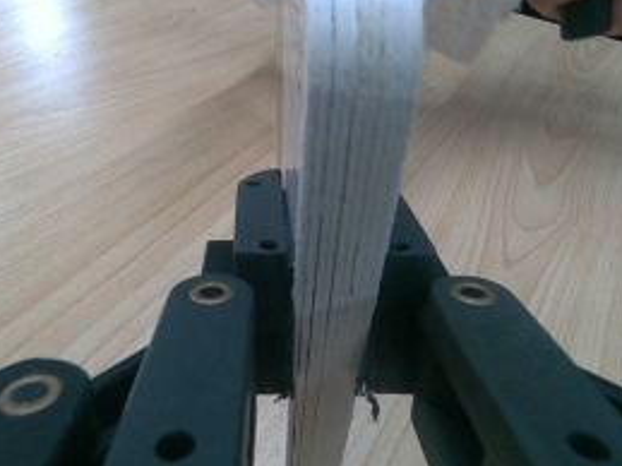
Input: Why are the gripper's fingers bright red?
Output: They aren't red; the gripper's fingers are dark, nearly black.
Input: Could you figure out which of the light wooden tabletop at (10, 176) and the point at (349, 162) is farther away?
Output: The light wooden tabletop.
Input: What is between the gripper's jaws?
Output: A pale, layered slab is between the gripper's jaws.
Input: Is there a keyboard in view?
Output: No, there isn't one.
